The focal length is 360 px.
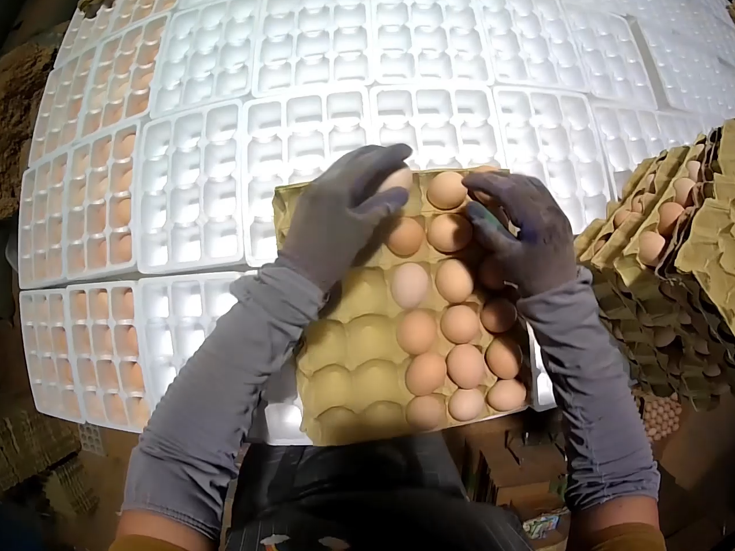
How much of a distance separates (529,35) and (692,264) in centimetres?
47.8

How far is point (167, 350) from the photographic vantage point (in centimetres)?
47.9

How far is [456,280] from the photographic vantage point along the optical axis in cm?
36.8

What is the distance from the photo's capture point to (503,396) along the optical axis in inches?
14.53

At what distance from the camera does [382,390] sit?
1.252 feet

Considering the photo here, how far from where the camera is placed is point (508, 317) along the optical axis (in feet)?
1.19

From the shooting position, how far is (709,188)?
9.71 inches

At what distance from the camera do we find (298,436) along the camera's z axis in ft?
1.50

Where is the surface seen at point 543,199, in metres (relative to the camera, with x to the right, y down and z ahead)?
(0.144, -0.064, 0.262)

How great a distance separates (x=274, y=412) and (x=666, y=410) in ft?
5.63

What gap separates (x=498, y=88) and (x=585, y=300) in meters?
0.37

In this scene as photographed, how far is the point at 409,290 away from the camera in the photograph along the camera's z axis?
1.206 ft

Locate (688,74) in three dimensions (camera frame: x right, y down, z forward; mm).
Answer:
(724, -477, 461)

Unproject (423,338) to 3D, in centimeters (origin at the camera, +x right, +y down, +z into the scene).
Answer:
(5.8, 6.6, 36.7)

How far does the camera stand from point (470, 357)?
36.8cm
